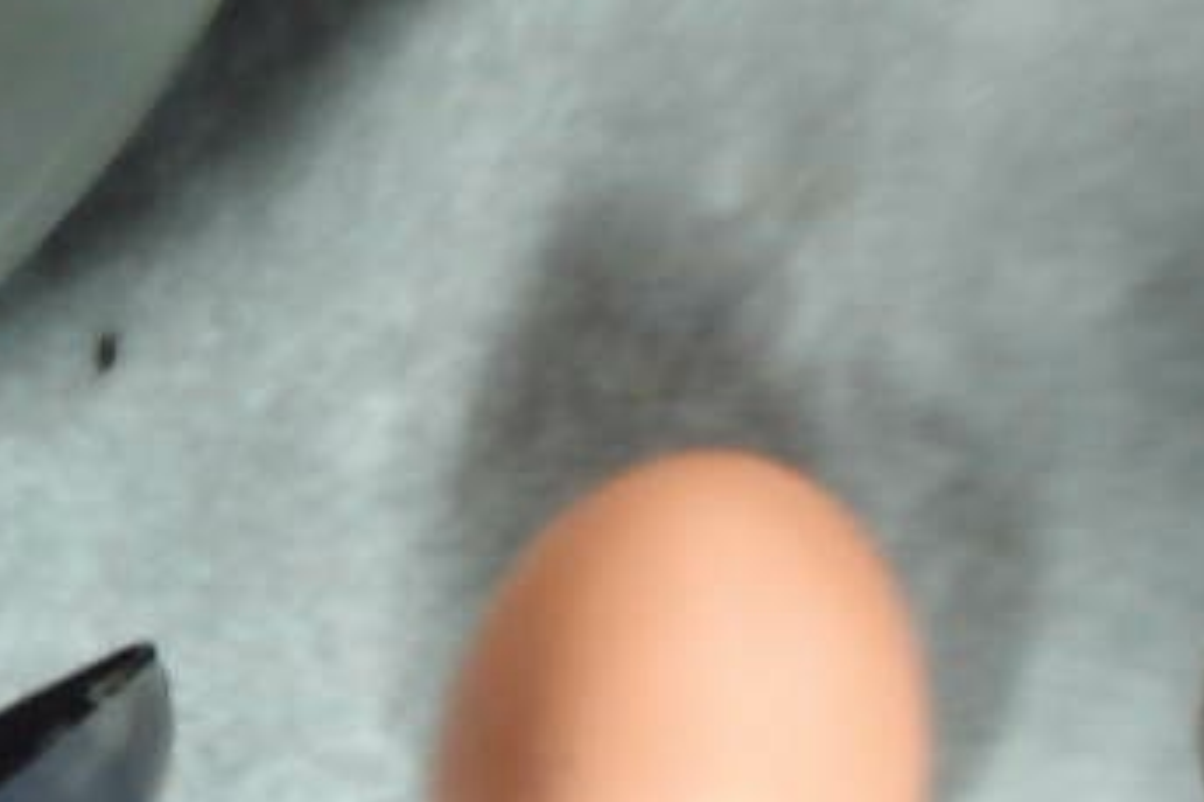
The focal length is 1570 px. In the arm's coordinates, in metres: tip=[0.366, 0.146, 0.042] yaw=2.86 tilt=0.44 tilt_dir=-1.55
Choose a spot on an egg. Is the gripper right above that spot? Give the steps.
Egg: pixel (680, 747)
Going straight down, the gripper lands at: (712, 688)
Offset right in the picture: about -0.002 m
Offset up in the picture: about -0.004 m
Picture right, in the arm's axes = (cos(yaw), sin(yaw)) = (cos(2.86), sin(2.86)) = (-0.961, 0.278)
Picture up, in the arm's axes = (-sin(yaw), cos(yaw)) = (-0.278, -0.961)
Move = offset right * picture right + offset up * picture up = -0.002 * (-0.961, 0.278) + (-0.004) * (-0.278, -0.961) = (0.003, 0.003) m
Target = tip + move = (0.366, 0.146) + (0.003, 0.003) = (0.369, 0.149) m
Distance to move = sqrt(0.003^2 + 0.003^2) = 0.004 m
Lined up (within 0.02 m)? 0.004 < 0.02, so yes
